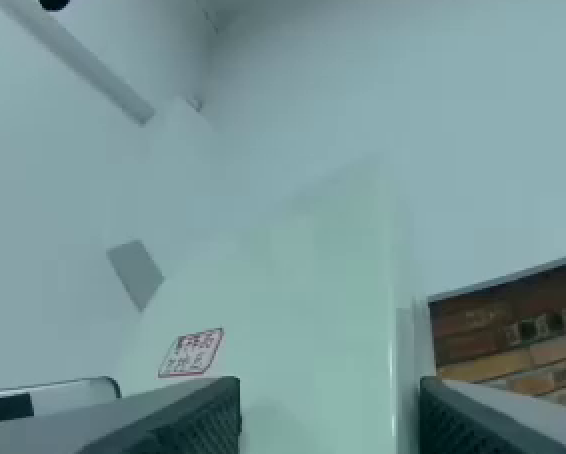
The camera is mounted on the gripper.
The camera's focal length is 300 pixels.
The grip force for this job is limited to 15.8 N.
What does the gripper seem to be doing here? It seems to be reaching for or holding a pale, smooth object, though the exact task isn't clear.
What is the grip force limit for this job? 15.8 N
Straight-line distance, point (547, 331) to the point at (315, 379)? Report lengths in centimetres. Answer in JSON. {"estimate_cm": 75.9}
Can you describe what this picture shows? Dark ridged gripper fingers are in front of a smooth pale panel-like object bearing a small red-bordered label, with pale walls behind and a patch of brick pattern at the right.
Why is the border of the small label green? It isn't green; it's red.
